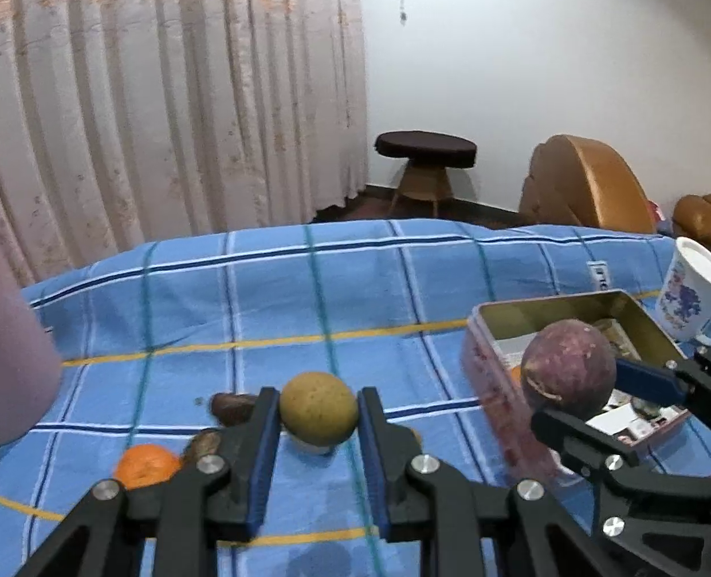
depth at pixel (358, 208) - 230.3 cm
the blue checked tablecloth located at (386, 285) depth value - 29.8 cm
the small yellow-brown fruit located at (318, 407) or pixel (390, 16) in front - The small yellow-brown fruit located at (318, 407)
